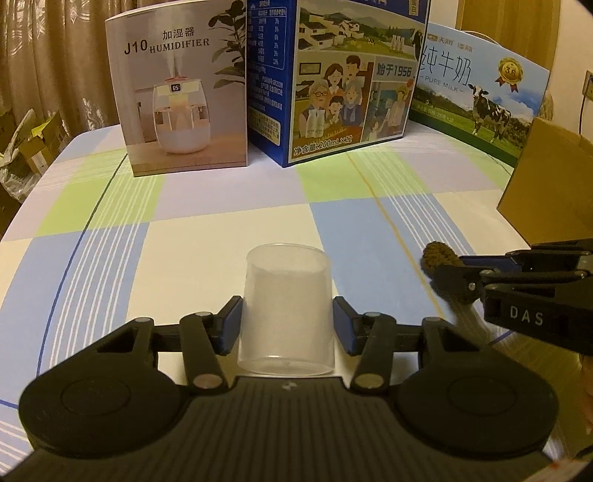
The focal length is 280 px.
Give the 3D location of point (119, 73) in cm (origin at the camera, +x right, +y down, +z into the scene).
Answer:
(-15.8, -15.1, 18.9)

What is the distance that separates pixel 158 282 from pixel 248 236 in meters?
0.078

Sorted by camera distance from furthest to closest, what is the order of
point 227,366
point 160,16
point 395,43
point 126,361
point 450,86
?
point 450,86
point 395,43
point 160,16
point 227,366
point 126,361

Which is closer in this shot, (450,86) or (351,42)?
(351,42)

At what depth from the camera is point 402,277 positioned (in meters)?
0.195

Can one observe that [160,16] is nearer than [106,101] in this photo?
Yes

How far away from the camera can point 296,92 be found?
240 millimetres

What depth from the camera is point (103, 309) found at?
0.519ft

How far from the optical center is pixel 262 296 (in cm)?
13.7

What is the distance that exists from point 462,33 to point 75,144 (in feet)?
2.205

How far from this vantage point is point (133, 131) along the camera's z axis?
0.771ft

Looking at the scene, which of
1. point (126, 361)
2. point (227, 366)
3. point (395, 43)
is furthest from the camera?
point (395, 43)

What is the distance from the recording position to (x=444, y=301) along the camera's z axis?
0.179 m

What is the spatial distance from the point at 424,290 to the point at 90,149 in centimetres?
45.6

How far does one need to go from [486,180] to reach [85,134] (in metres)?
0.656

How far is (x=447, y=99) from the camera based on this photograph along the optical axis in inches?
15.28

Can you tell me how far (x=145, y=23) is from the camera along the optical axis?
0.163 m

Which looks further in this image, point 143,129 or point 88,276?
point 143,129

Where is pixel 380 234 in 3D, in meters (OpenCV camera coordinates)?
(0.077, -0.001, 0.227)

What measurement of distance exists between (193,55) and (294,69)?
9.4cm

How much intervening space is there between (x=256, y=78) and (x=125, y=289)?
0.803 ft

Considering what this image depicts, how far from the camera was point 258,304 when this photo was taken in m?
0.134

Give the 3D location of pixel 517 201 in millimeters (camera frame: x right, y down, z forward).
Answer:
(259, -39, 235)
